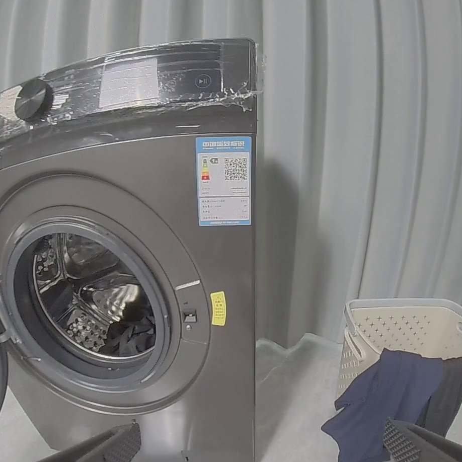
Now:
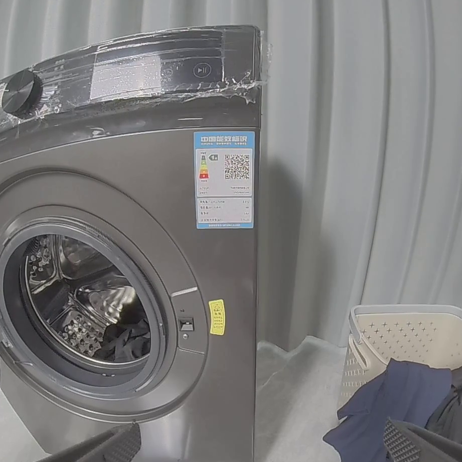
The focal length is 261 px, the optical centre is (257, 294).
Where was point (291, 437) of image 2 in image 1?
[291, 429]
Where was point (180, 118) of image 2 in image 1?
[183, 124]
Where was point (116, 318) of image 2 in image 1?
[118, 316]
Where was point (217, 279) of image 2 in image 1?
[218, 274]
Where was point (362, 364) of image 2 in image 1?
[357, 355]
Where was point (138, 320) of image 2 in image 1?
[140, 318]
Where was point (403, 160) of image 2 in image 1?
[396, 160]
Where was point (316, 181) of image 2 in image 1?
[312, 181]
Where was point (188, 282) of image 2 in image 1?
[191, 275]
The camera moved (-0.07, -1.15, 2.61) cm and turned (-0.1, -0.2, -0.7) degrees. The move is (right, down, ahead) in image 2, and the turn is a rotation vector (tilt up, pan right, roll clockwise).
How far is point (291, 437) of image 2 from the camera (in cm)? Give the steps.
Same point in image 1: (291, 429)
Lens distortion: too large to triangulate
Depth by eye ≈ 68.8 cm
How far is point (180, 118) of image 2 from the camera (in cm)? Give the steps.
Same point in image 1: (183, 124)
Lens distortion: too large to triangulate
Depth by eye ≈ 24.3 cm
